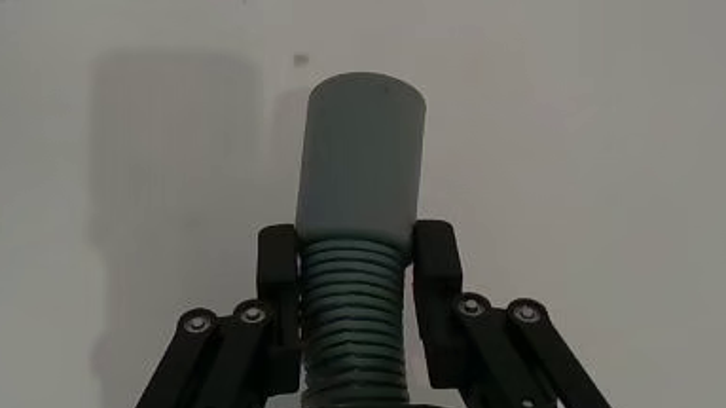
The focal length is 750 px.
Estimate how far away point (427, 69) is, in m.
0.210
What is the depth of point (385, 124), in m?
0.163
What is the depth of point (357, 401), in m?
0.144
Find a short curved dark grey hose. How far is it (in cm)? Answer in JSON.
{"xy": [359, 175], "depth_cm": 16.0}
